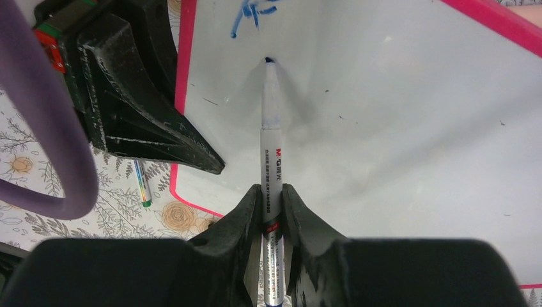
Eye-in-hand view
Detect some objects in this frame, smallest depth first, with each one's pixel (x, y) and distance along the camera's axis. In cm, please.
- white whiteboard: [404, 118]; 12.9 cm
- green capped marker: [145, 193]; 31.1 cm

